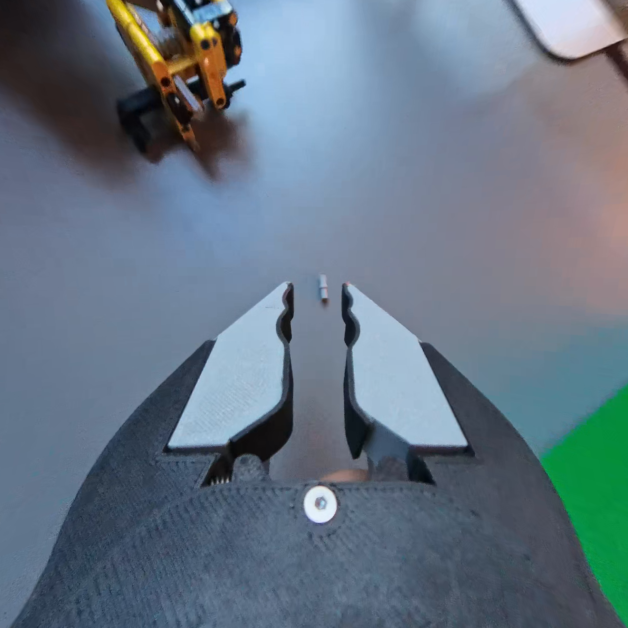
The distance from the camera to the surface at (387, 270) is one hundred ninety-six millimetres.
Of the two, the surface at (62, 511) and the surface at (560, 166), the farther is the surface at (560, 166).
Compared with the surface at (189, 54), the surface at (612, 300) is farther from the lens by fifty-nine millimetres.
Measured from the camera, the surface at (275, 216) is one hundred ninety-two millimetres away.
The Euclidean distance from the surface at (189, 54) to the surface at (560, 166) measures two hundred eighty-one millimetres.
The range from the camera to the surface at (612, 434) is one hundred seventy-one millimetres.
